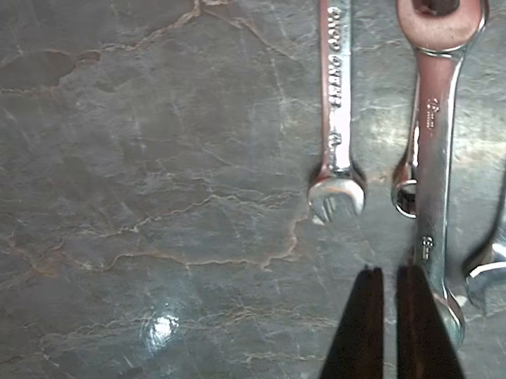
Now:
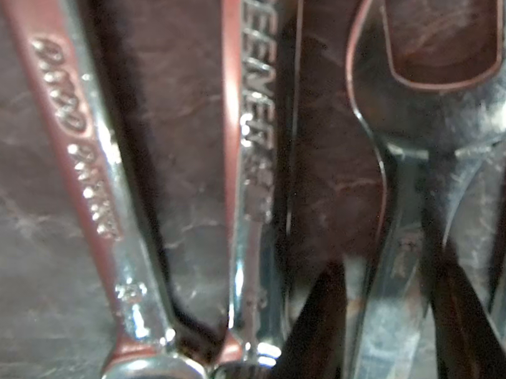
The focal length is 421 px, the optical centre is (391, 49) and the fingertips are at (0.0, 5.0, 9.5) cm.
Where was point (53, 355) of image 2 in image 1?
[272, 186]
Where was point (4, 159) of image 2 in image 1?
[286, 66]
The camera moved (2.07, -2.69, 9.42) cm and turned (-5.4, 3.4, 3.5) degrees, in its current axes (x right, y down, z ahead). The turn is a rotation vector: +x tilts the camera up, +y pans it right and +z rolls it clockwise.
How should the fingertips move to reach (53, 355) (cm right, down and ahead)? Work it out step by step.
Same point in image 1: (272, 186)
Lens distortion: small
Without the rotation = (272, 186) rotated by (5.4, -3.4, -3.5) degrees = (255, 153)
Shift in x = 255 - 53 = 202 px
Pixels from centre = 255 - 391 = -136 px
Depth = (focal length × move right - pixels from centre × move ahead) / shift = (421 × 2.07 - (-136) × 9.42) / 202 = (871.47 - (-1281.12)) / 202 = 2152.59 / 202 = 10.7 cm
Right of the camera ≈ -8.7 cm
Down from the camera ≈ 7.4 cm
Offset = (right, down, depth) - fingertips = (-8.7, 7.4, 10.7) - (0.0, 5.0, 9.5) = (-8.7, 2.4, 1.2) cm
If I closed now, would that point be between the fingertips? no
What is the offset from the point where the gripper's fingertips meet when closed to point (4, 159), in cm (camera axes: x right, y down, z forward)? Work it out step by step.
Same point in image 1: (286, 66)
Lens distortion: small
Without the rotation = (286, 66) rotated by (5.4, -3.4, -3.5) degrees = (259, 34)
Shift in x = 259 - 4 = 255 px
Pixels from centre = 259 - 391 = -132 px
Depth = (focal length × move right - pixels from centre × move ahead) / shift = (421 × 2.07 - (-132) × 9.42) / 255 = (871.47 - (-1243.44)) / 255 = 2114.91 / 255 = 8.3 cm
Right of the camera ≈ -7.6 cm
Down from the camera ≈ 2.0 cm
Offset = (right, down, depth) - fingertips = (-7.6, 2.0, 8.3) - (0.0, 5.0, 9.5) = (-7.6, -3.0, -1.2) cm
If I closed now, would that point be between the fingertips? no
